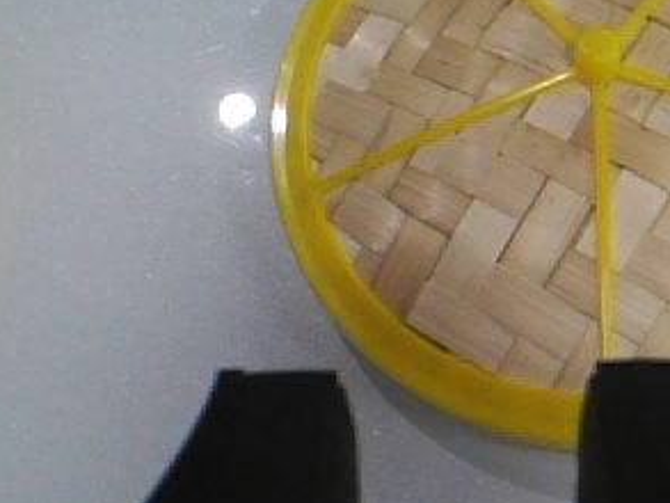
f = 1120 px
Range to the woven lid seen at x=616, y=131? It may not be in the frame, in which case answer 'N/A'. 33 cm
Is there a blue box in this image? No
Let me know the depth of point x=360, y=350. 36 cm
